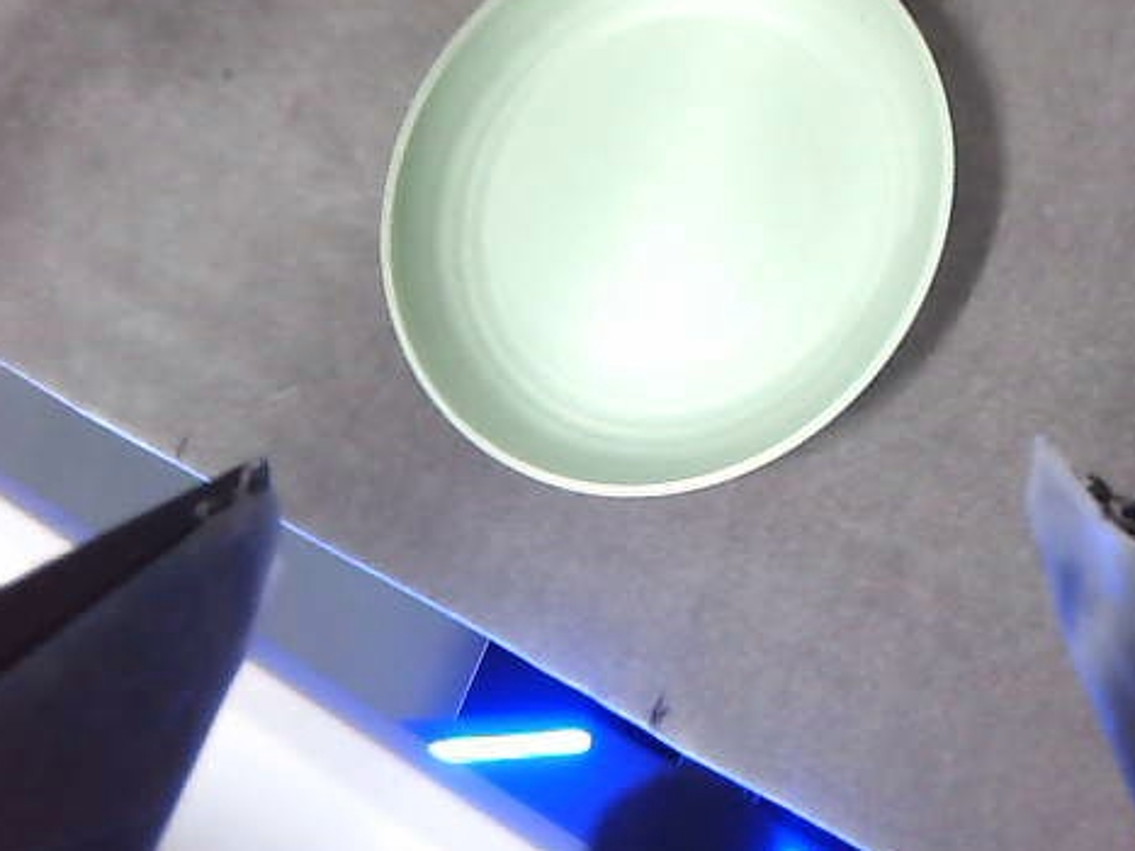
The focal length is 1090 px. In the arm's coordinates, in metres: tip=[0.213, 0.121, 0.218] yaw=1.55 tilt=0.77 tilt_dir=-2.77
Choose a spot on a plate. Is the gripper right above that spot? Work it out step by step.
Plate: pixel (664, 210)
Going straight down, the gripper lands at: (906, 591)
Error right in the picture ≈ -0.074 m
Error up in the picture ≈ 0.126 m
Picture right, in the arm's axes = (cos(yaw), sin(yaw)) = (cos(1.55), sin(1.55)) = (0.021, 1.000)
Picture up, in the arm's axes = (-sin(yaw), cos(yaw)) = (-1.000, 0.021)
Move = error right × picture right + error up × picture up = -0.074 × (0.021, 1.000) + 0.126 × (-1.000, 0.021) = (-0.128, -0.071) m
Goal = tip + move = (0.213, 0.121) + (-0.128, -0.071) = (0.085, 0.050) m
Length of the move = √((-0.128)² + (-0.071)²) = 0.146 m
Lined up (within 0.02 m)? 0.146 ≥ 0.02, so no
